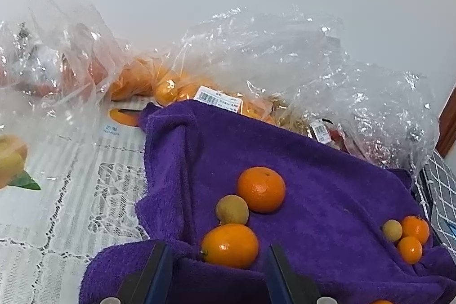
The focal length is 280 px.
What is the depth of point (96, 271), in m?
0.122
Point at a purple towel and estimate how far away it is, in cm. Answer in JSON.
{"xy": [338, 202], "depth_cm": 29.8}
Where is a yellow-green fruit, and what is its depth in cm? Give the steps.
Location: (231, 210)
Opposite edges: (215, 209), (248, 209)
Apparent span = 248 - 215 = 33 px
Actual span ~ 2.4 cm
Depth = focal length * actual span / apparent span = 280 * 2.4 / 33 = 20.4 cm
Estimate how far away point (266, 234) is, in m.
0.218
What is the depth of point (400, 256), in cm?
24.3
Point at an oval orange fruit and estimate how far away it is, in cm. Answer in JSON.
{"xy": [408, 247], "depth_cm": 24.1}
